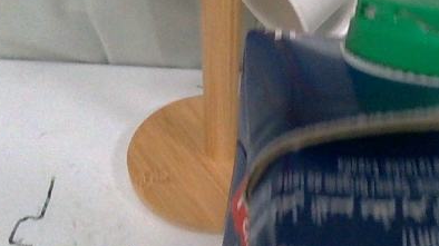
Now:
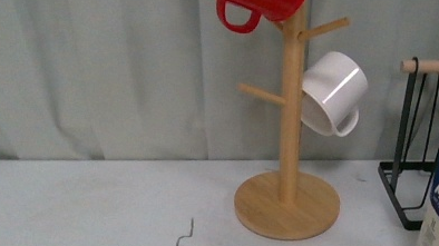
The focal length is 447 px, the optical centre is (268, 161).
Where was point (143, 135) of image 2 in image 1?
out of view
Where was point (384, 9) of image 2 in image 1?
out of view
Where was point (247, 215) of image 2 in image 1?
[145, 182]
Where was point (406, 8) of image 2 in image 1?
out of view
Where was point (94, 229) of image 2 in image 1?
out of view
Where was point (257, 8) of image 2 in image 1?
out of view
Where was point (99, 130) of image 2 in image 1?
out of view
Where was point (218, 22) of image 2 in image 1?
out of view
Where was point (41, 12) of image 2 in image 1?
out of view
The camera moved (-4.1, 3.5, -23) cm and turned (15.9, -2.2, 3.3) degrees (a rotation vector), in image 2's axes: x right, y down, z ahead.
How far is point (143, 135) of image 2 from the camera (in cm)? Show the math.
Same point in image 1: out of view, so can't triangulate
Estimated depth ~ 58.3 cm
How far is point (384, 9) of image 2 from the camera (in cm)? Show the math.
Same point in image 1: out of view, so can't triangulate
Estimated depth ~ 49.1 cm
